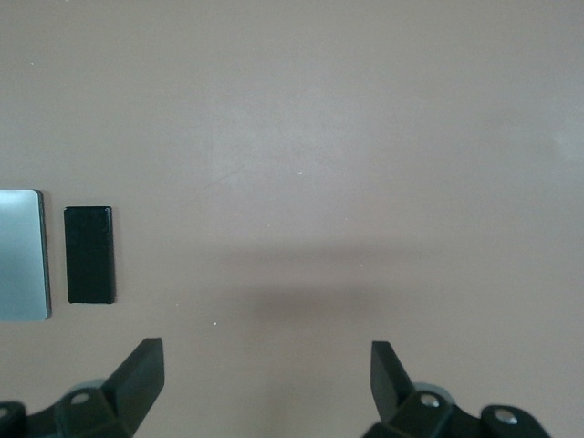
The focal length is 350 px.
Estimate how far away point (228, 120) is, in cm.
55.0
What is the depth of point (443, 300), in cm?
57.6
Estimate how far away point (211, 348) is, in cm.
58.3
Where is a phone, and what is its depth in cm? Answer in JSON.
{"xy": [88, 224], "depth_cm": 55.6}
